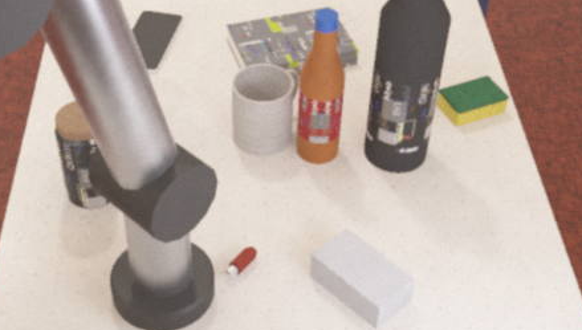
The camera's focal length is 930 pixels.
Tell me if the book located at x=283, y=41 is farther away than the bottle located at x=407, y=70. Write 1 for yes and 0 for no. 1
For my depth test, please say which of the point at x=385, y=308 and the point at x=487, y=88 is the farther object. the point at x=487, y=88
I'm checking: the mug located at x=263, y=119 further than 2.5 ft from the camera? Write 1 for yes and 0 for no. 1
